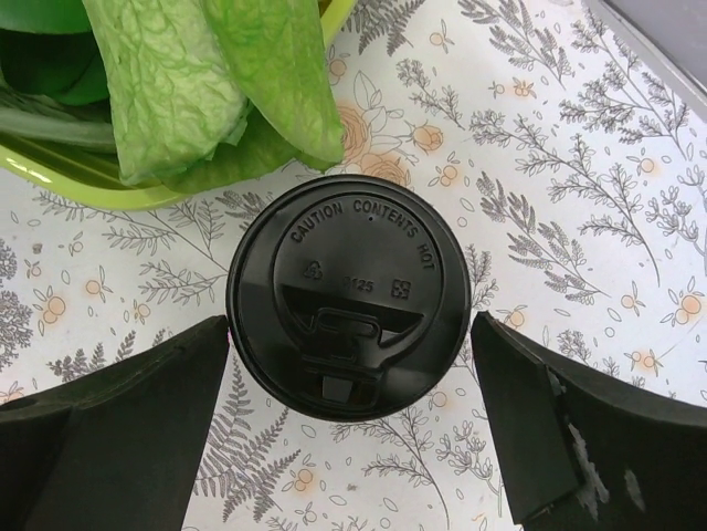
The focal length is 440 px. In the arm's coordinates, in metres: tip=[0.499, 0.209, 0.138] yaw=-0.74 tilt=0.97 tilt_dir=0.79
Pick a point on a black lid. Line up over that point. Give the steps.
Black lid: pixel (347, 295)
Where the gripper would land: (349, 326)
Error right in the picture: about 0.000 m
Error up in the picture: about 0.011 m
Picture right, in the arm's axes = (cos(yaw), sin(yaw)) = (cos(-0.74), sin(-0.74)) = (0.738, -0.674)
Picture up, in the arm's axes = (-sin(yaw), cos(yaw)) = (0.674, 0.738)
Move = error right * picture right + error up * picture up = 0.000 * (0.738, -0.674) + 0.011 * (0.674, 0.738) = (0.007, 0.008) m
New position = tip + move = (0.499, 0.209) + (0.007, 0.008) = (0.506, 0.217) m
Distance to move = sqrt(0.007^2 + 0.008^2) = 0.011 m
Lined up before moving (within 0.02 m)? 0.011 < 0.02, so yes
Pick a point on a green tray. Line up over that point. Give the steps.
Green tray: pixel (82, 176)
Where the gripper would land: (349, 326)
Error right in the picture: about -0.119 m
Error up in the picture: about 0.066 m
Picture right, in the arm's axes = (cos(yaw), sin(yaw)) = (cos(-0.74), sin(-0.74)) = (0.738, -0.674)
Picture up, in the arm's axes = (-sin(yaw), cos(yaw)) = (0.674, 0.738)
Move = error right * picture right + error up * picture up = -0.119 * (0.738, -0.674) + 0.066 * (0.674, 0.738) = (-0.043, 0.129) m
New position = tip + move = (0.499, 0.209) + (-0.043, 0.129) = (0.456, 0.338) m
Distance to move = sqrt((-0.043)^2 + 0.129^2) = 0.136 m
Lined up before moving (within 0.02 m)? 0.136 >= 0.02, so no
